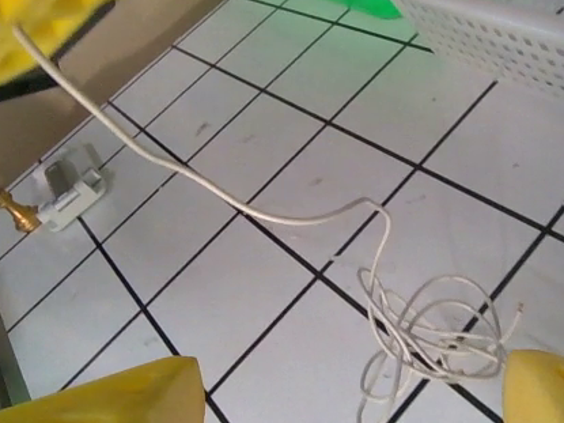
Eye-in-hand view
checking depth order, the spot at (8, 336) or the worktop at (474, 180) nearer the camera? Answer: the worktop at (474, 180)
What's the distance to the spot at (219, 414) from the camera position? Answer: roughly 0.326 metres
In terms of depth, which comes first from the camera: the spot at (464, 420) or the spot at (441, 246)? Answer: the spot at (464, 420)
So how far away from us is the spot at (295, 332) in this picture? Answer: roughly 0.333 metres
